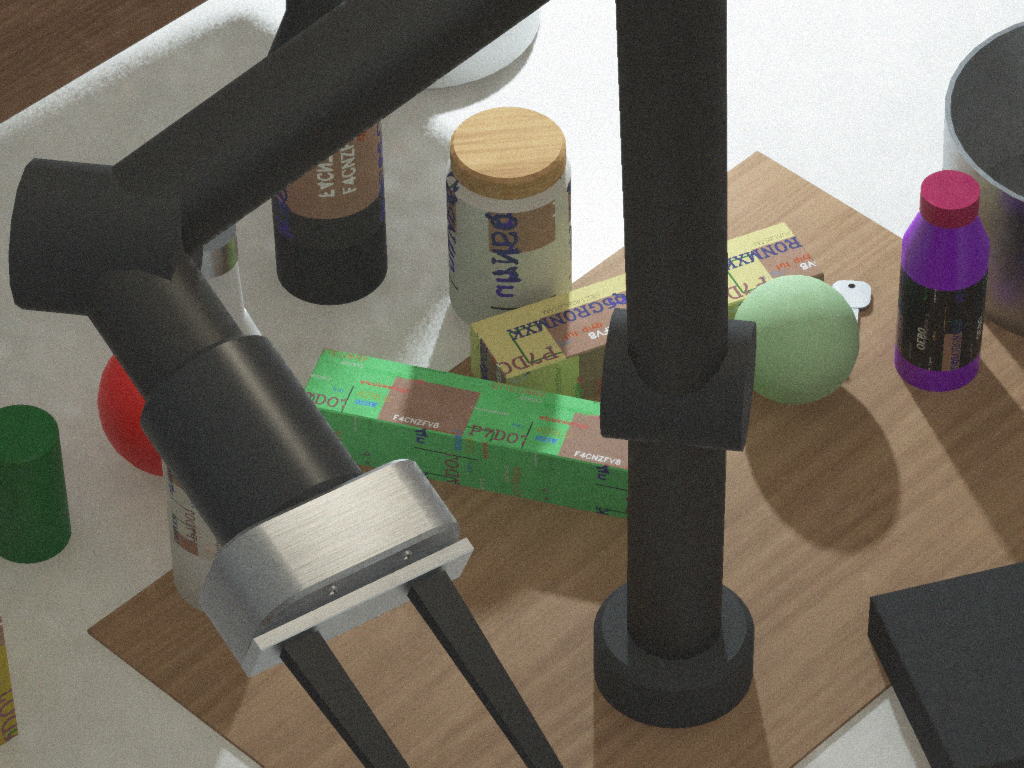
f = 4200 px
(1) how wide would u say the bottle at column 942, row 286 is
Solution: 4 centimetres
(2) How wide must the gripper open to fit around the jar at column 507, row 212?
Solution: 6 centimetres
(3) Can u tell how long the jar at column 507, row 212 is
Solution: 11 centimetres
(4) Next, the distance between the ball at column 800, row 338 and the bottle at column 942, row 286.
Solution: 8 centimetres
